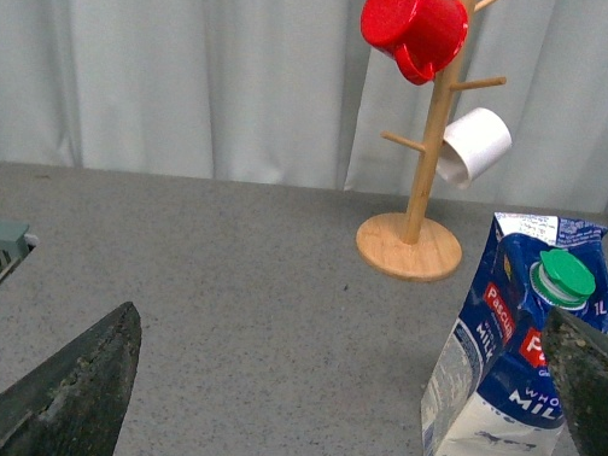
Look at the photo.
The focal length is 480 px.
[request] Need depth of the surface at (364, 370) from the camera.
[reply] Roughly 442 mm from the viewpoint.
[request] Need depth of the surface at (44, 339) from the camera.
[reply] Roughly 442 mm from the viewpoint.
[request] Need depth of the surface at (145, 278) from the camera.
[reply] Roughly 526 mm from the viewpoint.
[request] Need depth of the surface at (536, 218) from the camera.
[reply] Roughly 291 mm from the viewpoint.
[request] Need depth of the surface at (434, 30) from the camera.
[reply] Roughly 412 mm from the viewpoint.
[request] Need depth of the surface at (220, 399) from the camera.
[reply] Roughly 403 mm from the viewpoint.
